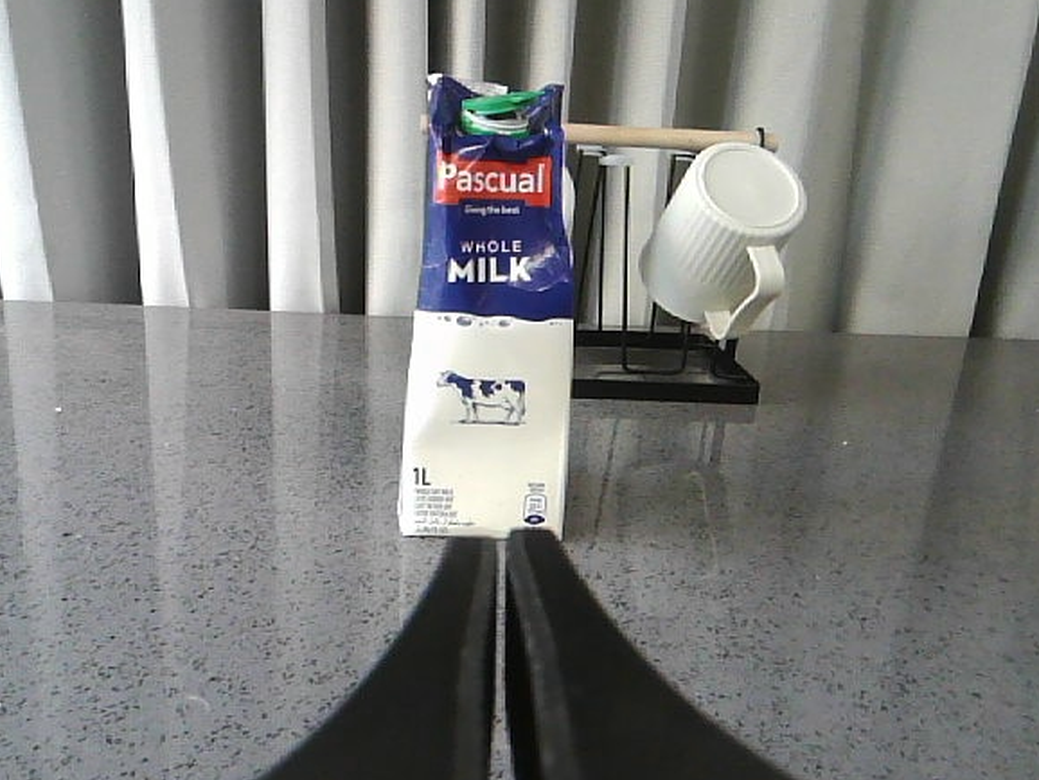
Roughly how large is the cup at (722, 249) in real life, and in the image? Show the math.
Real size ≈ 11.7 cm
Edge pixels: (683, 318), (776, 158)
Size in the image = √((776 - 683)² + (318 - 158)²) = 185 px
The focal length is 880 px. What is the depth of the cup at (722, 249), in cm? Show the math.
Depth = focal length × real size / size in the image = 880 × 11.7 / 185 = 55.7 cm
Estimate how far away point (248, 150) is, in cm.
75.0
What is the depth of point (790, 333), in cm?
79.6
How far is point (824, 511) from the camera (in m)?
0.456
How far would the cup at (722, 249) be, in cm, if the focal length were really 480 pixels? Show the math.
Depth = focal length × real size / size in the image = 480 × 11.7 / 185 = 30.4 cm
